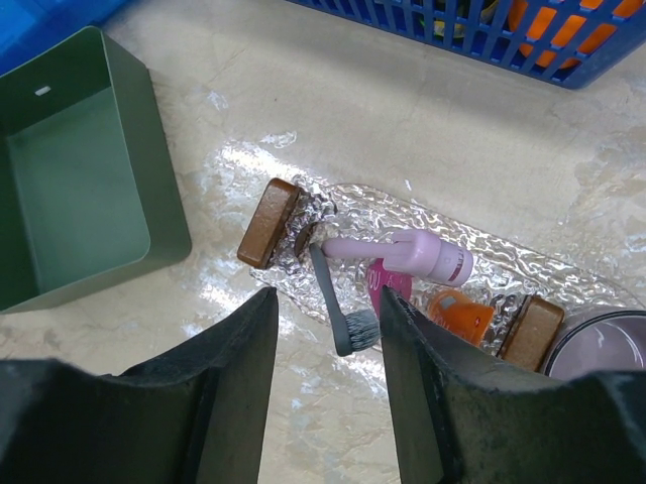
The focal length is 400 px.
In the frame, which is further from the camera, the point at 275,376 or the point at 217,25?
the point at 217,25

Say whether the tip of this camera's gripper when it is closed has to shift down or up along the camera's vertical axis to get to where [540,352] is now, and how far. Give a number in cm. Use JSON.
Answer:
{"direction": "down", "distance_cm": 3.9}

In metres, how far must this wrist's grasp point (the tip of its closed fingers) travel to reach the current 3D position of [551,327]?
0.139

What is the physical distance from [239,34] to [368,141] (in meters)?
0.161

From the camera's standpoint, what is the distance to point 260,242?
25.5cm

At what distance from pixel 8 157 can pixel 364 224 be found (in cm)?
38.3

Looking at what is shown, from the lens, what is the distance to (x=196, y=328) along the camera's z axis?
0.355 meters

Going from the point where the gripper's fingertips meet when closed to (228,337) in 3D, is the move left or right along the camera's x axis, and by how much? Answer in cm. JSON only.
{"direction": "left", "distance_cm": 2.3}

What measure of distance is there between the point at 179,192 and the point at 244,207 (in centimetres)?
6.8

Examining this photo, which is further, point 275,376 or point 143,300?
point 143,300

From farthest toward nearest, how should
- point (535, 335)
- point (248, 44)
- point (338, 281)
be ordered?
point (248, 44) > point (338, 281) > point (535, 335)

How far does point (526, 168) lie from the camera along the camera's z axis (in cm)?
29.7

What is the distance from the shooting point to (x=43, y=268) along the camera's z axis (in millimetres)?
396

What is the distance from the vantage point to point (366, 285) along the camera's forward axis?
1.048 feet

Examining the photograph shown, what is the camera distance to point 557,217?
0.290 m

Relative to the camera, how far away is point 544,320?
21.4 cm

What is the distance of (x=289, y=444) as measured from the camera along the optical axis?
32.9cm

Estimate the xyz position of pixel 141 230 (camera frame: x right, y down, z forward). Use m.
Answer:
(-0.178, -0.017, 0.372)

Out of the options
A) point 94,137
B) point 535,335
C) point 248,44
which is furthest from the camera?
point 94,137

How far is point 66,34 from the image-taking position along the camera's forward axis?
14.74 inches

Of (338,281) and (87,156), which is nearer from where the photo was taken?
(338,281)

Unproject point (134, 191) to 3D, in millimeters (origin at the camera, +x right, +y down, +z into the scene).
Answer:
(-188, -55, 377)

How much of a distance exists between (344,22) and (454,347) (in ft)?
1.084

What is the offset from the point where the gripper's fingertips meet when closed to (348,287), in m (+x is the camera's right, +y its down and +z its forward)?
(0.016, 0.014, 0.173)

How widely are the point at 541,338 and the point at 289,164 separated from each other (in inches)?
9.13

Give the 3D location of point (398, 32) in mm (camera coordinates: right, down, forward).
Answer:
(54, -173, 317)

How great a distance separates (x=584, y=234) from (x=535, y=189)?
4.7cm
